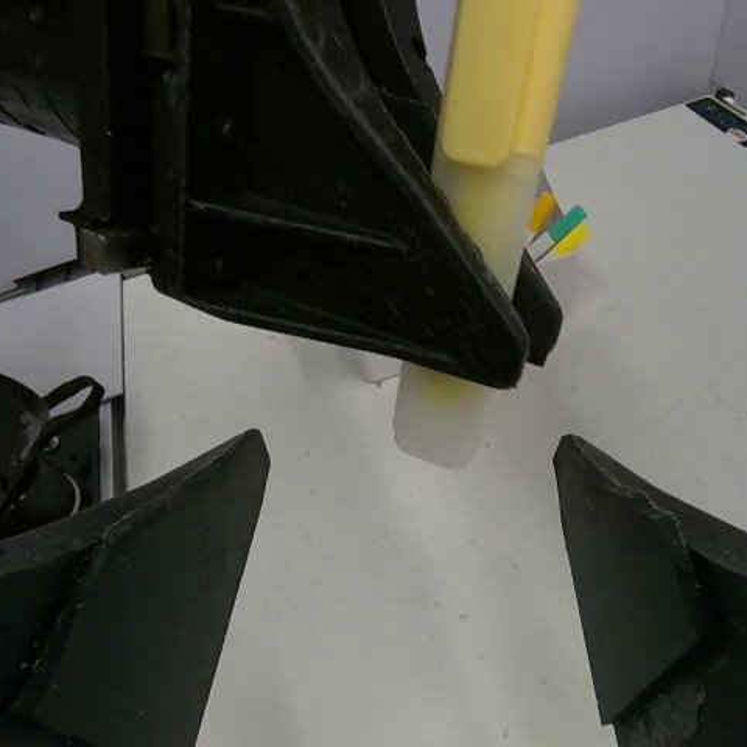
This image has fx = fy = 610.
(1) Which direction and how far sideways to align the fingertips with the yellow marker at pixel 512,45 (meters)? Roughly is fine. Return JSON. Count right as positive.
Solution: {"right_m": 0.02}
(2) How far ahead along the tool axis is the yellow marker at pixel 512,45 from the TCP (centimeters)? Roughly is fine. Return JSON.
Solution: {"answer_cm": 4}
